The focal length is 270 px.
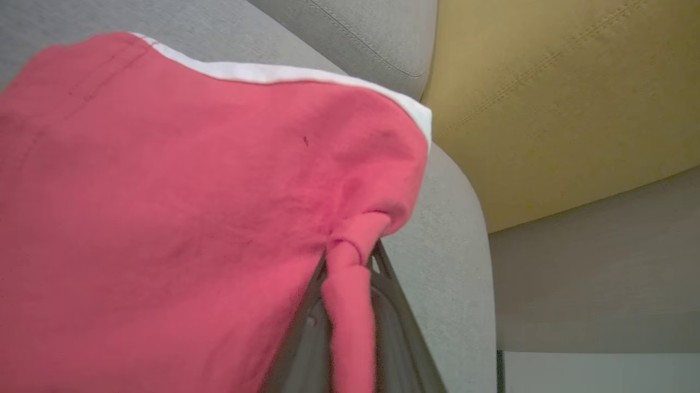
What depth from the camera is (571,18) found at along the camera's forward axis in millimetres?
285

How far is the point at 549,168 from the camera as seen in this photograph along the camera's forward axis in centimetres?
38.9

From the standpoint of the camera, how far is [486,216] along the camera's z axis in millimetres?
507

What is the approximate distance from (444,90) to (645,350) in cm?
55.6

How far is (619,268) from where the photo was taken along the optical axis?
1.262 ft

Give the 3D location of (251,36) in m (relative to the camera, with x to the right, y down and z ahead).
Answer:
(-0.080, -0.148, 0.215)

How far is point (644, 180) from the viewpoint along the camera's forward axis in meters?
0.364

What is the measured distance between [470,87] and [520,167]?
0.141 metres

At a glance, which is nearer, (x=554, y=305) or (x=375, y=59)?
(x=375, y=59)

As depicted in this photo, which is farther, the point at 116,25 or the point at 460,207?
the point at 460,207

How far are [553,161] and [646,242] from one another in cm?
18.1

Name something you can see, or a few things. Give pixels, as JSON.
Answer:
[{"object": "cloth", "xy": [191, 191]}]

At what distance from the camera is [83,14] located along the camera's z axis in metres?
0.138

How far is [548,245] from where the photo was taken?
486mm

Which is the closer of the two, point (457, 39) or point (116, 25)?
point (116, 25)

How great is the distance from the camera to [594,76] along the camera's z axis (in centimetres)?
28.3

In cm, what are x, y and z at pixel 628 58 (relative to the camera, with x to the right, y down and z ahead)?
(28.8, -16.7, 26.1)

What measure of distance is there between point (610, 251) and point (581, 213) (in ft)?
0.268
